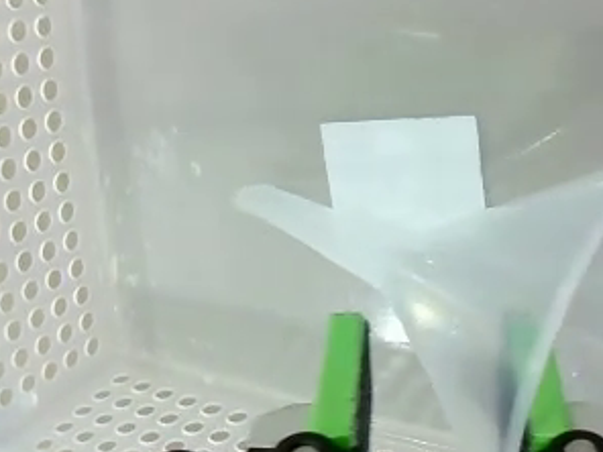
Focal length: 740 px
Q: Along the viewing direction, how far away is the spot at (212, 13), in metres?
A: 0.237 m
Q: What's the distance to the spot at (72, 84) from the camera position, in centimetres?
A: 27.6 cm
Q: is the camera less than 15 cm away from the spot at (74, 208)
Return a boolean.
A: false
